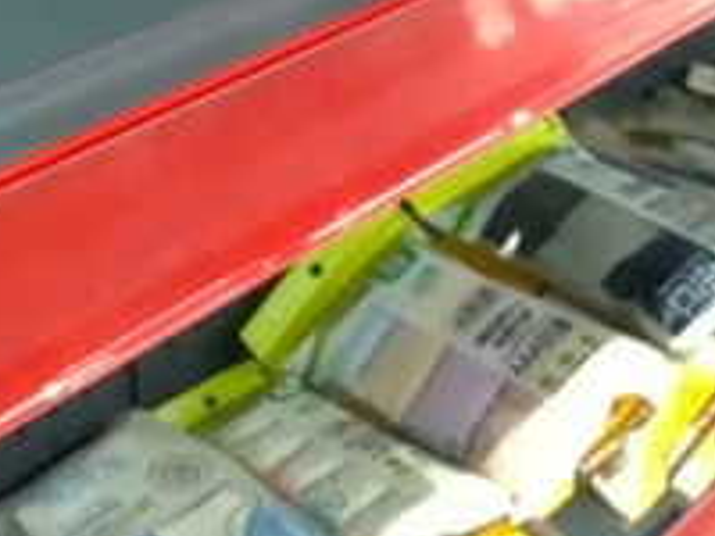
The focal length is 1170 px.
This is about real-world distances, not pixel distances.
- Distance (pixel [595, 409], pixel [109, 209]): 52.4 cm
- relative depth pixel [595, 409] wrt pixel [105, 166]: 48.5 cm
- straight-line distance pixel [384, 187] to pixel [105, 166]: 7.3 cm
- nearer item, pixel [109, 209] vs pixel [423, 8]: Pixel [109, 209]
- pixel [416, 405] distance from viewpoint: 71.9 cm
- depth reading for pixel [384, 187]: 26.3 cm
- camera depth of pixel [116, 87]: 21.4 cm
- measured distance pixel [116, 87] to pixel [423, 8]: 8.0 cm
